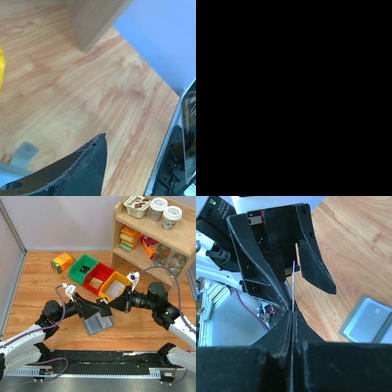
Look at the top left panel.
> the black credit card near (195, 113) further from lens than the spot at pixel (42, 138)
No
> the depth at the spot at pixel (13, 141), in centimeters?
~36 cm
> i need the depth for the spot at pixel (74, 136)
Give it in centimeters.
~42 cm
